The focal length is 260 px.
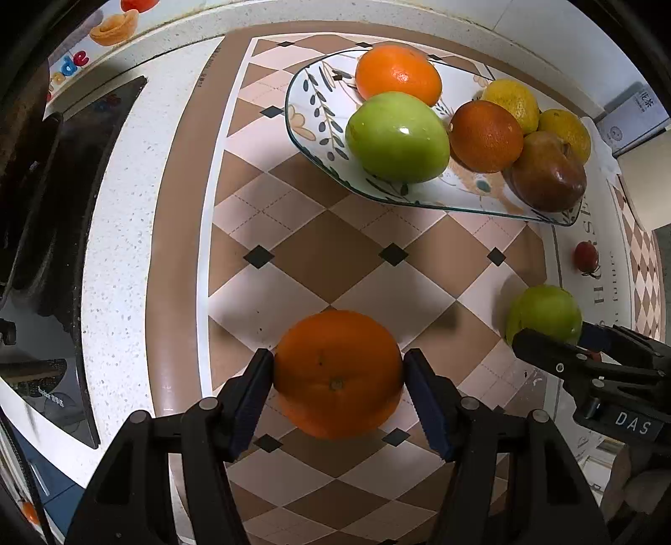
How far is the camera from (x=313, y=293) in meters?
0.149

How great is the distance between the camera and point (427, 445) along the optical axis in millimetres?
143

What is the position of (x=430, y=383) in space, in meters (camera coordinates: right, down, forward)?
(0.034, 0.036, 0.084)

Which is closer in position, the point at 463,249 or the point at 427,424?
the point at 427,424

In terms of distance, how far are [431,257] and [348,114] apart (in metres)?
0.118

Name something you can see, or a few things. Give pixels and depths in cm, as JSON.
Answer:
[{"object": "checkered mat", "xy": [336, 252], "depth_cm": 15.3}]

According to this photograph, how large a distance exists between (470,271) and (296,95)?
0.168 meters

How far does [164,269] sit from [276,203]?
0.287 ft

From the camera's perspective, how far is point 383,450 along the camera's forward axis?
0.141 metres

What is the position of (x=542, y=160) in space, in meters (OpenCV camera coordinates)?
(0.136, -0.083, 0.116)

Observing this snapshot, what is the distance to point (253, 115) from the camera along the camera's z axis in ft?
0.527

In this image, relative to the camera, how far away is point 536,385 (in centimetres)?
15.4

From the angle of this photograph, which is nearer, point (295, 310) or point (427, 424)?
point (427, 424)

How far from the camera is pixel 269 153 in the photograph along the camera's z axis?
157 millimetres

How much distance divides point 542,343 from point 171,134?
0.301m

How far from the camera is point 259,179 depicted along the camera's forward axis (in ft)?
0.508

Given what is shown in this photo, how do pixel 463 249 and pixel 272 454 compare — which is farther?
pixel 463 249

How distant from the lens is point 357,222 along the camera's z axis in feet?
0.512
